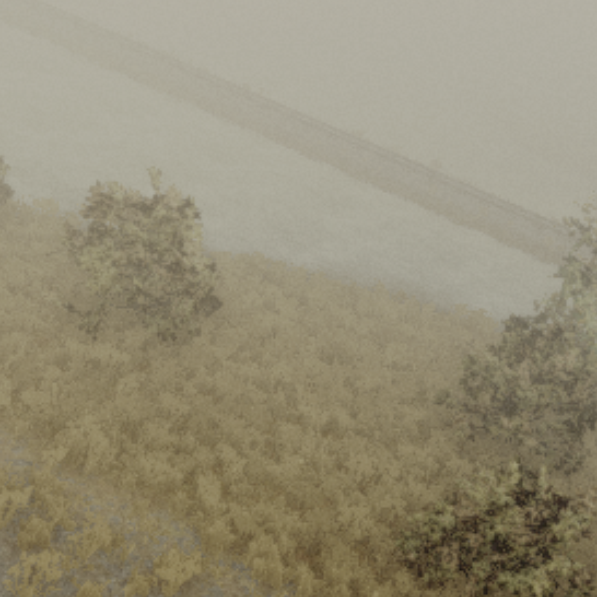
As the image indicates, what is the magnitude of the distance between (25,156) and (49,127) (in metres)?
3.53

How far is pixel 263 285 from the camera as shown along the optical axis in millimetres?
18870

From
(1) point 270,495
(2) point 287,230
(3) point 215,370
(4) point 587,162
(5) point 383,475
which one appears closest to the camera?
(1) point 270,495

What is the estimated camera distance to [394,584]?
12050mm

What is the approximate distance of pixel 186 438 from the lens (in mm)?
13121

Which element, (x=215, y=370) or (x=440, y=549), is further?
(x=215, y=370)

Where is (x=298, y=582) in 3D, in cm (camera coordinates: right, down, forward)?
(4, 411, 1137)

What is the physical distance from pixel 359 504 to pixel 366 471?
1354 millimetres

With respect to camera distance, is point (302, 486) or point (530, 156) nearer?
point (302, 486)

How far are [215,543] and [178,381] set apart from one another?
3888 millimetres

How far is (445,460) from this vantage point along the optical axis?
49.7ft

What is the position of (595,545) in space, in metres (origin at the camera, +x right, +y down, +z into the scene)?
(5.70, 4.57, 14.02)

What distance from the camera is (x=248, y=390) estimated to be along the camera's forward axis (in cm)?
1473

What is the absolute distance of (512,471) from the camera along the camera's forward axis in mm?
11265

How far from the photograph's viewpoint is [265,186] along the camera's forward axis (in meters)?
28.0

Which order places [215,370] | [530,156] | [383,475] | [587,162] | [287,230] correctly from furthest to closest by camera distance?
[587,162] → [530,156] → [287,230] → [215,370] → [383,475]

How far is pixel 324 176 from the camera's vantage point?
3232cm

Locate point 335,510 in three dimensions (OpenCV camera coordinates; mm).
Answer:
(701, 3606, 13181)

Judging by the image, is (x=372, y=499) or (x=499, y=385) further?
(x=499, y=385)

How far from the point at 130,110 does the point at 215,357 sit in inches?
740
